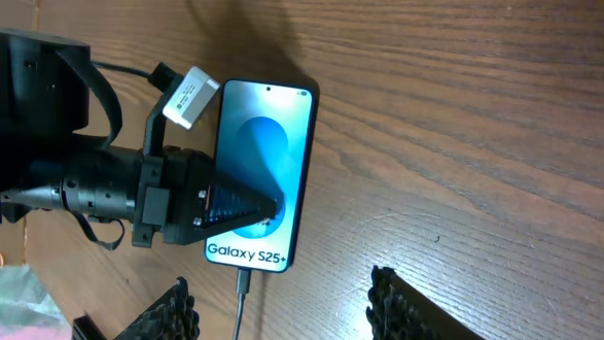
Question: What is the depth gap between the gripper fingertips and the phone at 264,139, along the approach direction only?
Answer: 196 millimetres.

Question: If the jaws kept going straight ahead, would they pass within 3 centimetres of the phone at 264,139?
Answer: Yep.

